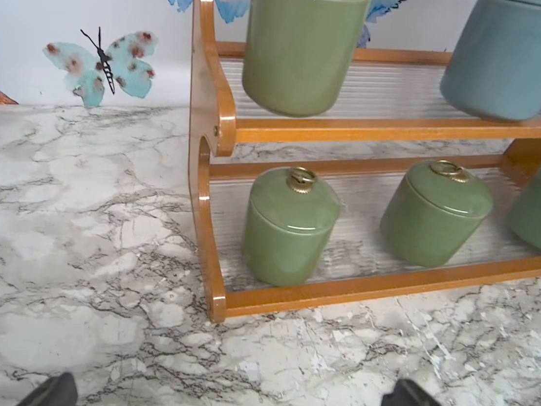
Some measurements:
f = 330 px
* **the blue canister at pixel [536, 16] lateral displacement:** 0.200 m right
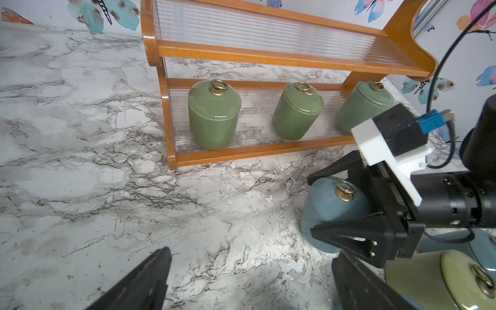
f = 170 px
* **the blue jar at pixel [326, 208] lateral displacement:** 0.096 m right
